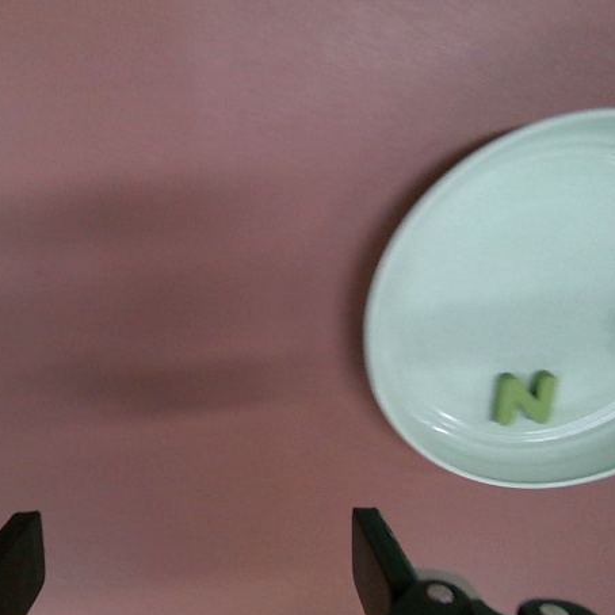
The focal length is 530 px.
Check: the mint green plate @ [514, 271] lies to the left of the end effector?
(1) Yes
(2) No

2

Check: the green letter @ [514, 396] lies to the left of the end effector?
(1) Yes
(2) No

2

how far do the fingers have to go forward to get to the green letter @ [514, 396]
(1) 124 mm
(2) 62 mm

1

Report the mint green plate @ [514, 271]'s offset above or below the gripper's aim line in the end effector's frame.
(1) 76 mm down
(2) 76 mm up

2

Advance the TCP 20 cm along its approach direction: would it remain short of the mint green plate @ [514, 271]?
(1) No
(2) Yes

1

